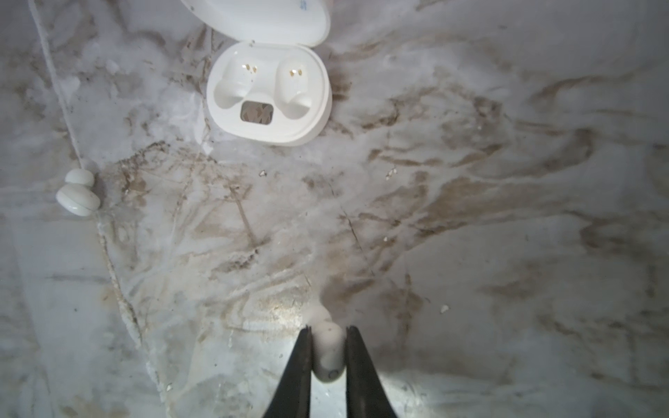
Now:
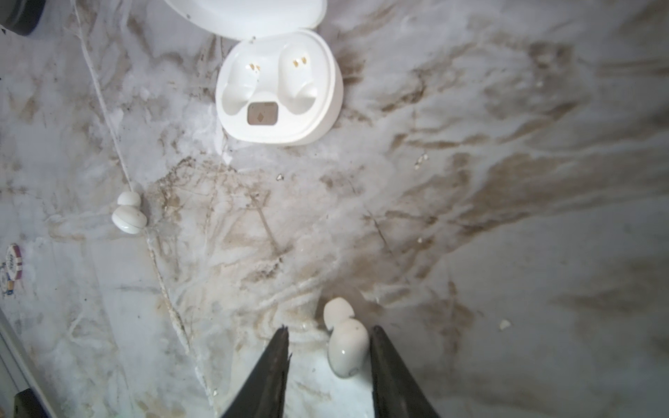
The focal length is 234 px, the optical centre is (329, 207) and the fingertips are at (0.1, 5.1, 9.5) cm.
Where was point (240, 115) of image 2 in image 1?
[233, 110]
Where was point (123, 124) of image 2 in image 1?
[78, 94]
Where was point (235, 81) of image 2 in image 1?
[230, 77]
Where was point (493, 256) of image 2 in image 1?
[440, 255]
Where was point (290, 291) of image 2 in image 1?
[263, 281]
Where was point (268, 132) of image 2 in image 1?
[261, 130]
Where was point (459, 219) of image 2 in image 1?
[417, 224]
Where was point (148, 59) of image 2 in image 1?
[122, 31]
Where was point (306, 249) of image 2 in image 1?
[283, 242]
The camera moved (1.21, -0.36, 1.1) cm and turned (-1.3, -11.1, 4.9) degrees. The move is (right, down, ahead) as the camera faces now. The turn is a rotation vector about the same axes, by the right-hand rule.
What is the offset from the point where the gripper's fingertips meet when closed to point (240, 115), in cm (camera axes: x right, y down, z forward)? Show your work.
In image 1: (233, 110)
Lens distortion: small
With the camera's turn undone = (233, 110) rotated by (1.3, 11.1, -4.9) degrees = (274, 116)
Shift in x = 274 - 240 = 34 px
Pixels from centre = 274 - 329 = -55 px
Depth = (focal length · move right - pixels from centre · move ahead) / shift = (234 · 1.21 - (-55) · 1.1) / 34 = (283.14 - (-60.5)) / 34 = 343.64 / 34 = 10.1 cm
Right of the camera ≈ -3.8 cm
Down from the camera ≈ -3.7 cm
From the fingertips = (right, down, depth) - fingertips = (-3.8, -3.7, 10.1) - (0.1, 5.1, 9.5) = (-3.9, -8.8, 0.6) cm
Between the fingers? no
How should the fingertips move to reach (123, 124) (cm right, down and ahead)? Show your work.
In image 1: (78, 94)
Lens distortion: small
With the camera's turn undone = (78, 94) rotated by (1.3, 11.1, -4.9) degrees = (151, 123)
Shift in x = 151 - 123 = 28 px
Pixels from centre = 151 - 329 = -178 px
Depth = (focal length · move right - pixels from centre · move ahead) / shift = (234 · 1.21 - (-178) · 1.1) / 28 = (283.14 - (-195.8)) / 28 = 478.94 / 28 = 17.1 cm
Right of the camera ≈ -15.1 cm
Down from the camera ≈ -5.7 cm
From the fingertips = (right, down, depth) - fingertips = (-15.1, -5.7, 17.1) - (0.1, 5.1, 9.5) = (-15.2, -10.8, 7.6) cm
Between the fingers? no
